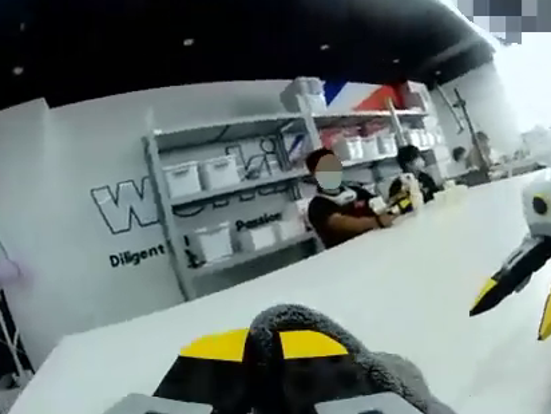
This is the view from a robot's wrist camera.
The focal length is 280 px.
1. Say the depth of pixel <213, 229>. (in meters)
2.28 m
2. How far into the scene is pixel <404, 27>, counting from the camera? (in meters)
3.13 m
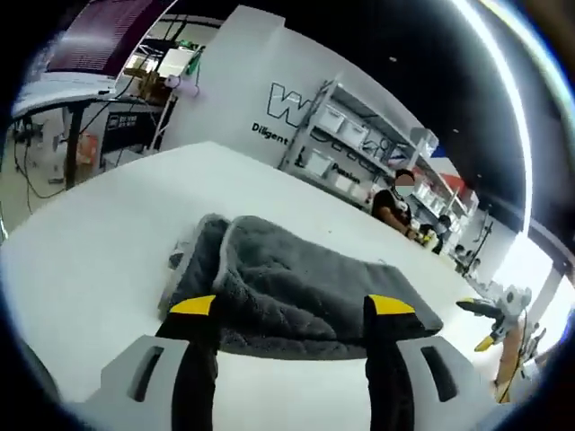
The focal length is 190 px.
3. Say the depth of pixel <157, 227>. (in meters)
0.19 m
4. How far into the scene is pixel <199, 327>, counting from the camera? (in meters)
0.07 m
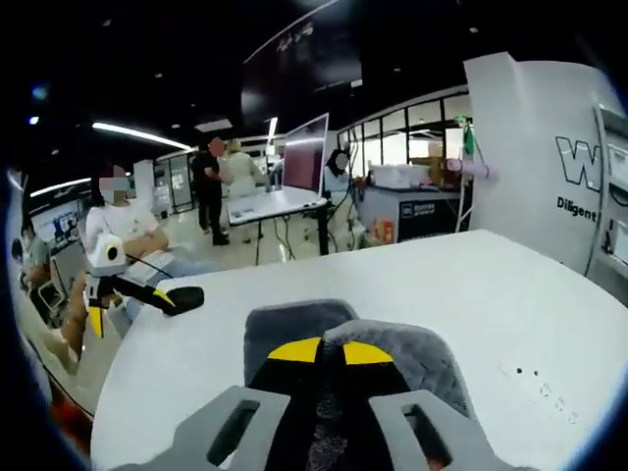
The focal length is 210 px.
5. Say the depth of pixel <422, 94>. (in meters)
2.71 m
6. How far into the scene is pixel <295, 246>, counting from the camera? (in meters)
2.76 m
